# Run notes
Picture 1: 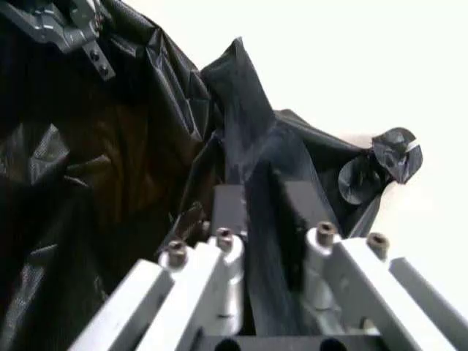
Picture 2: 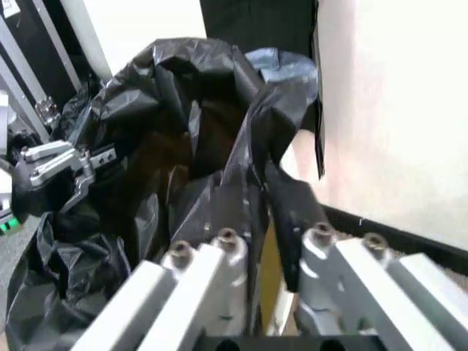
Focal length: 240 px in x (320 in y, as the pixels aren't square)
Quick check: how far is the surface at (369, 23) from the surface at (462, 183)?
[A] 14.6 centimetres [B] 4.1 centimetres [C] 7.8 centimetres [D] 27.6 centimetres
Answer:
D
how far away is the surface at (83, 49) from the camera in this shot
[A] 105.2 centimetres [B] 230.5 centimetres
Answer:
A
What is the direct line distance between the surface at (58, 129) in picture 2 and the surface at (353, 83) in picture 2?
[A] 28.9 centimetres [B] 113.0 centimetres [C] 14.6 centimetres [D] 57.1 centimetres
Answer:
B
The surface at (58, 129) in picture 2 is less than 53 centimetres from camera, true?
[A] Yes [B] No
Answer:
B
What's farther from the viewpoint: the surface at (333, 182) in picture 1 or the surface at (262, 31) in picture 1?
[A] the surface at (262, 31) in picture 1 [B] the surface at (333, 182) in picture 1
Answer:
A
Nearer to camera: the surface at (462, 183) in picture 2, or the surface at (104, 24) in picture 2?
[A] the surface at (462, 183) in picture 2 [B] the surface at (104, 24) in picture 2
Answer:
A
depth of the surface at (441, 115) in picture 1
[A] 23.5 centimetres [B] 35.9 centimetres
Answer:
B
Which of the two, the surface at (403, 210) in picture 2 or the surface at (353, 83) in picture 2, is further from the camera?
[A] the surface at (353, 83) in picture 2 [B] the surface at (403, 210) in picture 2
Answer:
B
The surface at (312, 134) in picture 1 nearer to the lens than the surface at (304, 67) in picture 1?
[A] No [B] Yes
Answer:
B
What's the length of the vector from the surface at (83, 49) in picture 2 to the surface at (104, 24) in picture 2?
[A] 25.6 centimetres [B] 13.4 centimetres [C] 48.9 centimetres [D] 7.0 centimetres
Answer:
C
